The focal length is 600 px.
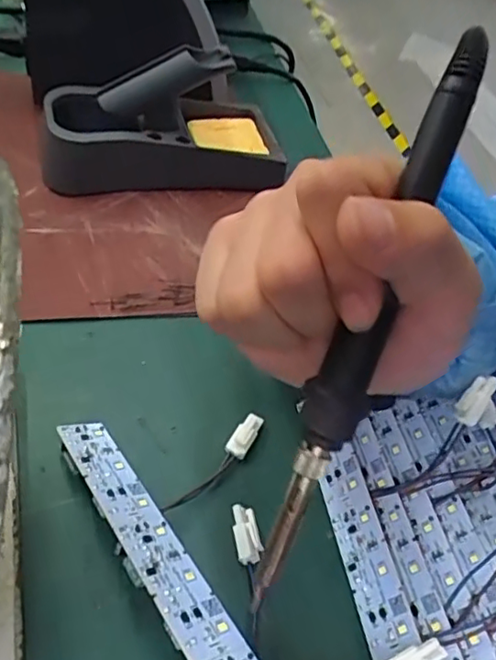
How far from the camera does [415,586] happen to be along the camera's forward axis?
10.13 inches

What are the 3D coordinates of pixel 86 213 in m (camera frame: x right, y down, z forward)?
(-0.109, -0.079, 0.404)

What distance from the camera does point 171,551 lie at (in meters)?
0.242

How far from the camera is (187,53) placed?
0.389 metres

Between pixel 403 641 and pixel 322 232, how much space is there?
0.564ft

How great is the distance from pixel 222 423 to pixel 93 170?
199mm

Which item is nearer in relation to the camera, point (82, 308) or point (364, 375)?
point (364, 375)

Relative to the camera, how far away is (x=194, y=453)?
0.301 metres

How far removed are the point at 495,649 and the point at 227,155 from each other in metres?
0.332

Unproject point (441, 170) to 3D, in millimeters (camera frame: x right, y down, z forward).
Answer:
(60, -50, 187)

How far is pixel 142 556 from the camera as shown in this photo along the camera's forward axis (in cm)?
23.4

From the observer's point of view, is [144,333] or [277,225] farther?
[144,333]

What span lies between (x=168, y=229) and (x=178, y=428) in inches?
6.00

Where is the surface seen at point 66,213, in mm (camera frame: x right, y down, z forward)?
(-121, -78, 399)

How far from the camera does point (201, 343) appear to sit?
34.3 cm

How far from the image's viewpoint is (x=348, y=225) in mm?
163

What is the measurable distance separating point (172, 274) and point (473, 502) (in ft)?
0.701

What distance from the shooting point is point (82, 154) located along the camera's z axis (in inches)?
15.37

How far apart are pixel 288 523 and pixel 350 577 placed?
8.6 cm

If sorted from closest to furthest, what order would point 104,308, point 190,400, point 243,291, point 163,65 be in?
1. point 243,291
2. point 190,400
3. point 104,308
4. point 163,65

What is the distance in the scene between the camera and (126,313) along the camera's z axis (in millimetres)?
353

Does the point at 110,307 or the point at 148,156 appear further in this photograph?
the point at 148,156

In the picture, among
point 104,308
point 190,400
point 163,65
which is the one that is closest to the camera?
point 190,400
